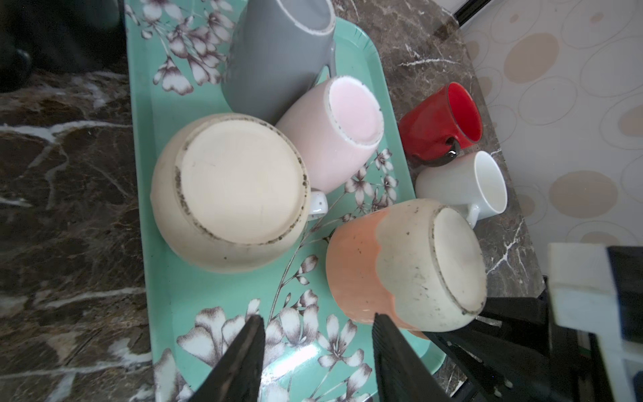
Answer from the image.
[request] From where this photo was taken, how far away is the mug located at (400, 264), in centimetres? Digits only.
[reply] 14.5
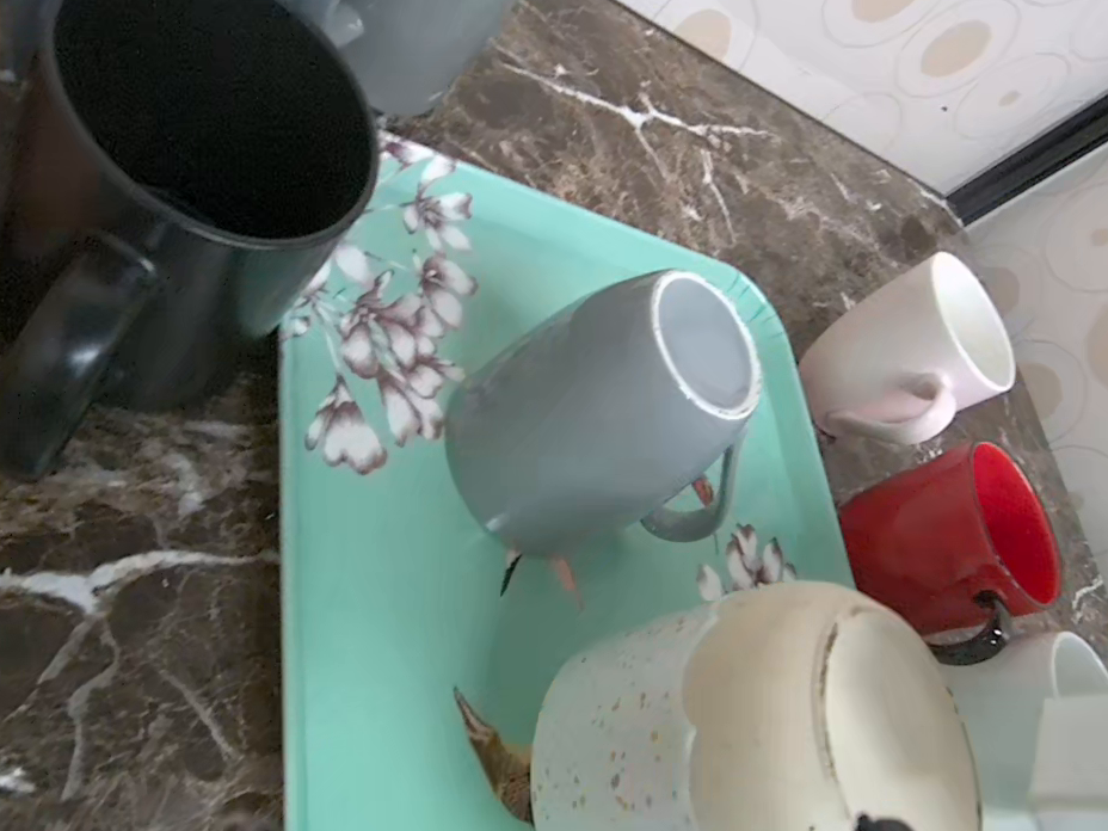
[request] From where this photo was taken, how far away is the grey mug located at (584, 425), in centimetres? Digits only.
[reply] 26.2
